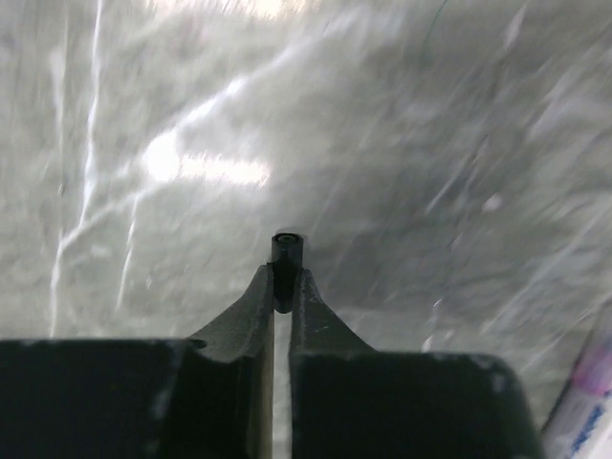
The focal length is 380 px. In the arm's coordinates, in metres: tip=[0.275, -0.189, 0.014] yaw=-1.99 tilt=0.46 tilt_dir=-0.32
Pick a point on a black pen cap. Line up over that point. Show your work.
Black pen cap: pixel (285, 249)
Going straight down, the gripper lands at: (291, 269)
Offset right in the picture: about -0.002 m
Offset up in the picture: about 0.014 m
Picture right, in the arm's axes = (cos(yaw), sin(yaw)) = (cos(-1.99), sin(-1.99)) = (-0.407, -0.913)
Picture up, in the arm's axes = (-sin(yaw), cos(yaw)) = (0.913, -0.407)
Move = offset right * picture right + offset up * picture up = -0.002 * (-0.407, -0.913) + 0.014 * (0.913, -0.407) = (0.014, -0.004) m
Goal = tip + move = (0.275, -0.189) + (0.014, -0.004) = (0.289, -0.193) m
Distance to move = sqrt(0.014^2 + (-0.004)^2) = 0.015 m
Lined up to begin with (within 0.02 m)? 0.015 < 0.02, so yes
